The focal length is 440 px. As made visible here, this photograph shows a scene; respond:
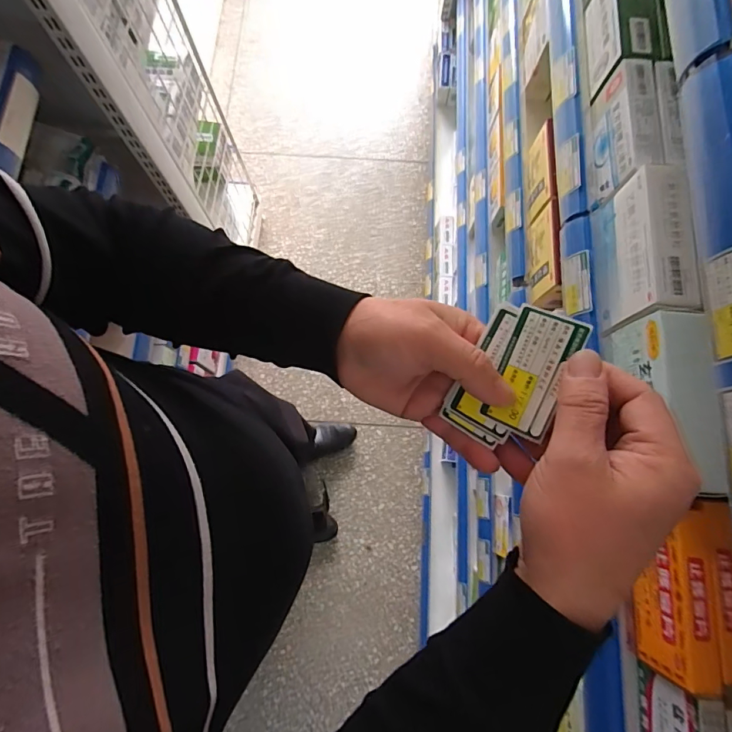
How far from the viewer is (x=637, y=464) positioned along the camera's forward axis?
206 millimetres

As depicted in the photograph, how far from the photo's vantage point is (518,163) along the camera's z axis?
766 mm

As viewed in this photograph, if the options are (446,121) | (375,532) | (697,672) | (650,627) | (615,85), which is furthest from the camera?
(446,121)

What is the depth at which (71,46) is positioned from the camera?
54.9 centimetres

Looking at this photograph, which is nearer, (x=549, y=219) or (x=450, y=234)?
(x=549, y=219)

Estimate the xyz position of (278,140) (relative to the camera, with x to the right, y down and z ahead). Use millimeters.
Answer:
(-315, -817, 1586)

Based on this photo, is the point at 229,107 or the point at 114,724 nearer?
the point at 114,724

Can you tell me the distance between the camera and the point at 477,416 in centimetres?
27.2

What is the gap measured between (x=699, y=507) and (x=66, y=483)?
435 millimetres

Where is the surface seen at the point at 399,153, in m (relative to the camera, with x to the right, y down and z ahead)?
(0.125, -0.786, 1.619)

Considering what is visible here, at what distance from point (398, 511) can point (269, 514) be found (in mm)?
982

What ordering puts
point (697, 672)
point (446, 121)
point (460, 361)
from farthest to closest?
point (446, 121) > point (697, 672) > point (460, 361)

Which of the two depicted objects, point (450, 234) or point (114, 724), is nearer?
point (114, 724)

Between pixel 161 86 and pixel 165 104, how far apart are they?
4.7 centimetres

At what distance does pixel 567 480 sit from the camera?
20.5cm

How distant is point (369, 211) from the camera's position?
60.84 inches

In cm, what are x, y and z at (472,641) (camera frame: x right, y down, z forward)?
(5.5, 14.2, 22.6)

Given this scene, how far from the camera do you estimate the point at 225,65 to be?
1.66 meters

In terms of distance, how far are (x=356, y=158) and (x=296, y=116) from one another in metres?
0.29

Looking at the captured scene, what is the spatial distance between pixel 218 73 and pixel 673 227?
1.78 metres

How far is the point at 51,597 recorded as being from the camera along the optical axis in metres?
0.17

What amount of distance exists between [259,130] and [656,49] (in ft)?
4.70

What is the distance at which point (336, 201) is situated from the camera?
154.9 cm
